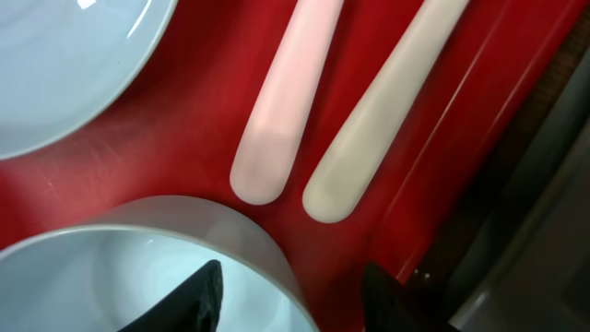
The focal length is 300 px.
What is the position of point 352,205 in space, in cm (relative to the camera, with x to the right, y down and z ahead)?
(2.4, 1.6, 11.9)

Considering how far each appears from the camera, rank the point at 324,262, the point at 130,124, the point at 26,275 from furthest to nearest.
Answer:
the point at 324,262 > the point at 130,124 > the point at 26,275

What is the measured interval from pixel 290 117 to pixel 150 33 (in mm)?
52

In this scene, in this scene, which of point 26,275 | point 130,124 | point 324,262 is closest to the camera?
point 26,275

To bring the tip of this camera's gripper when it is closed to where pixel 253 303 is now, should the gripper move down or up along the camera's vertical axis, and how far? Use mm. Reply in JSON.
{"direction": "down", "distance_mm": 28}

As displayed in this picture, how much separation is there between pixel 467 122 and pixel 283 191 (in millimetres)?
77

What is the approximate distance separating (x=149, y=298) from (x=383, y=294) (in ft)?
0.362

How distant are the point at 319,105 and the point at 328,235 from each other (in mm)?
56

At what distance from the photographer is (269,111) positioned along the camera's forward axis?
10.6cm

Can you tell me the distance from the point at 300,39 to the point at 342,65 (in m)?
0.019

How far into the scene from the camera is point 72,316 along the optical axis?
12.0cm

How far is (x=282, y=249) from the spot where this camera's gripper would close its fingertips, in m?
0.038

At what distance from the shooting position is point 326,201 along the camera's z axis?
11.7 centimetres

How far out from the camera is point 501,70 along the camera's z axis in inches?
4.27

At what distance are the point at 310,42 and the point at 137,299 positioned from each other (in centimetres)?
13.2

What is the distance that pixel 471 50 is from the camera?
10.7 centimetres

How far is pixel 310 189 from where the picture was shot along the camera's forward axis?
0.386ft

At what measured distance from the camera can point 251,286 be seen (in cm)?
13.2

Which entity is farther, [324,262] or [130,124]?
[324,262]

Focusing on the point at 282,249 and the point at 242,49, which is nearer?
the point at 242,49

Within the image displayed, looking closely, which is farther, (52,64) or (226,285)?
(226,285)

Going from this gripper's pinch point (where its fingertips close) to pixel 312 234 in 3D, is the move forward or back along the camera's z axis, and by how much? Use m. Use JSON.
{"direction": "forward", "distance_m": 0.035}

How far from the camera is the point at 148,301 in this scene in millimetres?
136

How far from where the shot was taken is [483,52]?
10.7 centimetres

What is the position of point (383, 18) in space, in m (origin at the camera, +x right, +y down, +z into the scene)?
(0.031, -0.050, 0.102)

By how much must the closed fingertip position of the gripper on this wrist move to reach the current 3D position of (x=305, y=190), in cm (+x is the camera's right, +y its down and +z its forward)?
(0.6, -2.5, 2.5)

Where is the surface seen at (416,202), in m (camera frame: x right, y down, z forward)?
(0.052, 0.016, 0.125)
